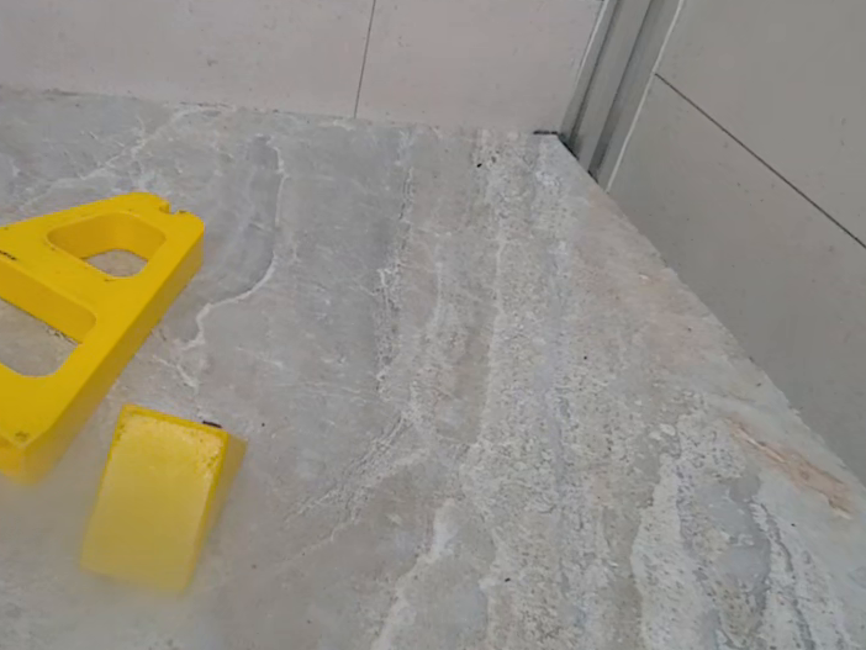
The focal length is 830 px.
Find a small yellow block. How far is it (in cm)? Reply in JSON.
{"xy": [172, 465], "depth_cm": 21.9}
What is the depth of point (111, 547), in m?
0.220
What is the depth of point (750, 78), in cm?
43.7
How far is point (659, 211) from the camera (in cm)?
50.4
